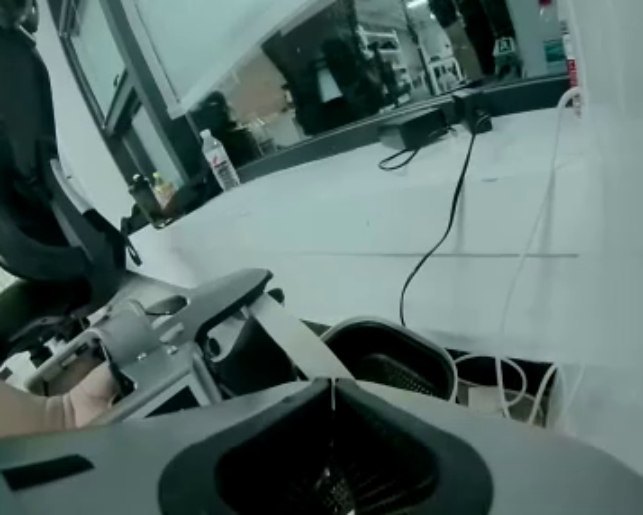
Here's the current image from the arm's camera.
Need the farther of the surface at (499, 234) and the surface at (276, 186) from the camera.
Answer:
the surface at (276, 186)
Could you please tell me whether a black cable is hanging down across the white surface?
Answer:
Yes, it is
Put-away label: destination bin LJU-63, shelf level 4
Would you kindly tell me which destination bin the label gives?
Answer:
Bin LJU-63
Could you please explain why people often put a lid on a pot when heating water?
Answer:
A lid traps heat and steam, so the water boils sooner and less energy is used.
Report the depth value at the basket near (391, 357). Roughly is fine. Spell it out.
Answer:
thirty-seven centimetres
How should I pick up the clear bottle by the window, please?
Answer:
Grip its middle gently, keeping it upright
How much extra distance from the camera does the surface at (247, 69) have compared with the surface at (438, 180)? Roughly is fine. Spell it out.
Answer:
fifty-six centimetres
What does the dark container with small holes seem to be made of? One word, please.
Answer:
Plastic
